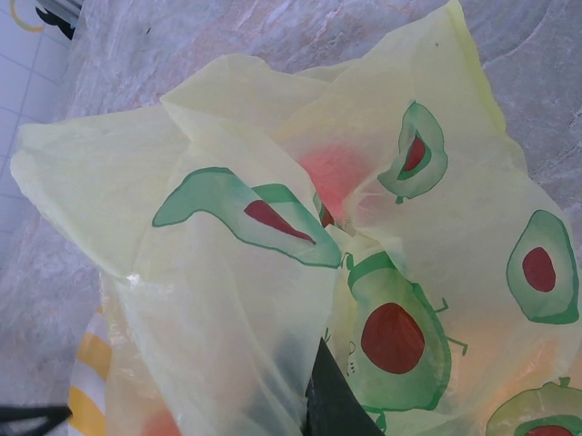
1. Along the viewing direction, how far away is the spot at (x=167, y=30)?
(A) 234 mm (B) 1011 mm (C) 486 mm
(C) 486 mm
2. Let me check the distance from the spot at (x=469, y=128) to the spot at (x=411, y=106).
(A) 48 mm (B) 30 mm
(A) 48 mm
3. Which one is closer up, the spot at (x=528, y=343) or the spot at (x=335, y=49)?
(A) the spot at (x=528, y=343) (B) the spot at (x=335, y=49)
(A) the spot at (x=528, y=343)
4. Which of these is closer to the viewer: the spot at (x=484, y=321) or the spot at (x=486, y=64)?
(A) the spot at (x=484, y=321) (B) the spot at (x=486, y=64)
(A) the spot at (x=484, y=321)
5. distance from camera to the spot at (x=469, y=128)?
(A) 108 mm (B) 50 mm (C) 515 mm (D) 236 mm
(D) 236 mm
